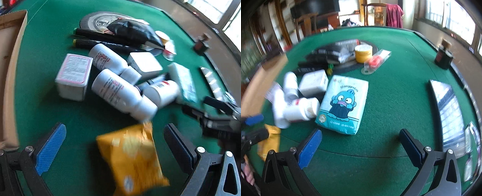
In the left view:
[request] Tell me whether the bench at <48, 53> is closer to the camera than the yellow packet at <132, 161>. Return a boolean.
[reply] False
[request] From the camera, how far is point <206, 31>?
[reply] 0.909 m.
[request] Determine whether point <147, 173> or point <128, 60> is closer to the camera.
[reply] Point <147, 173>.
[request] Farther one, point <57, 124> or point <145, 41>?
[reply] Point <145, 41>.
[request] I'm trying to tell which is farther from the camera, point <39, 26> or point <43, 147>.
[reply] Point <39, 26>.
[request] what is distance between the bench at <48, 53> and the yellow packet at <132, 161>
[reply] 0.204 m.
